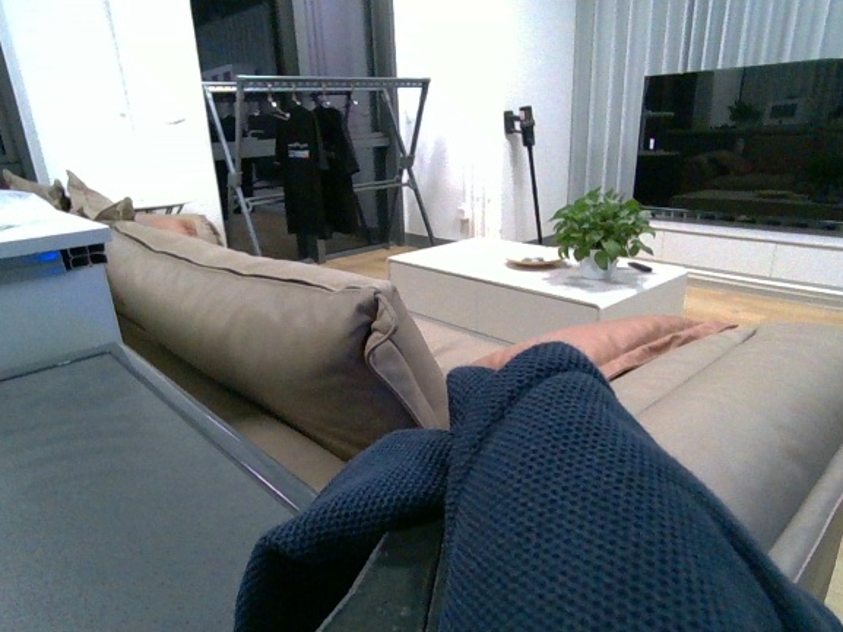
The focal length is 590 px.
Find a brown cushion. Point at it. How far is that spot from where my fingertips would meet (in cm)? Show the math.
Where the fingertips would meet: at (469, 464), depth ≈ 10.2 cm
Brown cushion: at (320, 343), depth ≈ 61.4 cm
Ahead = object depth - fingertip depth = 61.4 - 10.2 = 51.2 cm
Right of the fingertips ≈ -10.4 cm
Down from the fingertips ≈ -3.4 cm
Total distance = √(ahead² + right² + down²) = √(51.2² + (-10.4)² + (-3.4)²) = 52.4 cm
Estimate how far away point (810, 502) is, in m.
0.642
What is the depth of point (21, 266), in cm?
57.1
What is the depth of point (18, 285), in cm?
56.9
